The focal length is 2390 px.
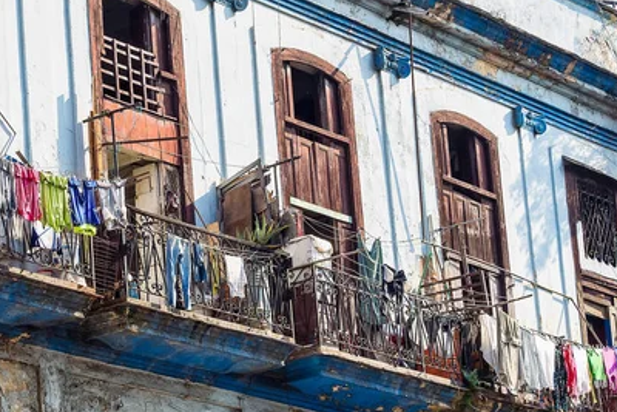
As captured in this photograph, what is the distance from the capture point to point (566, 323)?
2575 centimetres

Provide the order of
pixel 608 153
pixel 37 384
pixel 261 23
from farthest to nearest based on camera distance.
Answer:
pixel 608 153 → pixel 261 23 → pixel 37 384

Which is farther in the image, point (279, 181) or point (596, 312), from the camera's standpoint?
point (596, 312)

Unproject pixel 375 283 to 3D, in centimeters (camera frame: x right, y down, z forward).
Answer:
(61, 71, 2190)

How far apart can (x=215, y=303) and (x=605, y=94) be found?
8.66m

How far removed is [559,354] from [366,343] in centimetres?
281

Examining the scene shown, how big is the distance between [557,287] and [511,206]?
1.08 metres

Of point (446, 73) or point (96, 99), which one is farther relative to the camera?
point (446, 73)

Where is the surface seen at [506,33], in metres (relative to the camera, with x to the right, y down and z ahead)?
(2.13, -1.85, 25.74)

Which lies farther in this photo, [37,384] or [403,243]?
[403,243]

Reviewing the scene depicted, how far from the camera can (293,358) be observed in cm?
2085

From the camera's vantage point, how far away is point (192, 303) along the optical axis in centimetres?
1975

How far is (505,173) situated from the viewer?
1007 inches

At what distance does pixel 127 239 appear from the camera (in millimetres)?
19468

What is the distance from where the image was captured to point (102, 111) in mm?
20726

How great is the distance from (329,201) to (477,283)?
2340mm

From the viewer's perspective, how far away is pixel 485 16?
25.3 meters

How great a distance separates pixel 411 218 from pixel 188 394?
437 centimetres

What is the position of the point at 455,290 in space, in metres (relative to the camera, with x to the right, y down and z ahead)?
(1.46, 0.84, 23.69)

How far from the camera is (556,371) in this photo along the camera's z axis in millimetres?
23531

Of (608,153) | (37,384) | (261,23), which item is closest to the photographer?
(37,384)

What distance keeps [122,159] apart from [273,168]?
5.44ft

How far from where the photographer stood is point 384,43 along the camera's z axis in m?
24.3
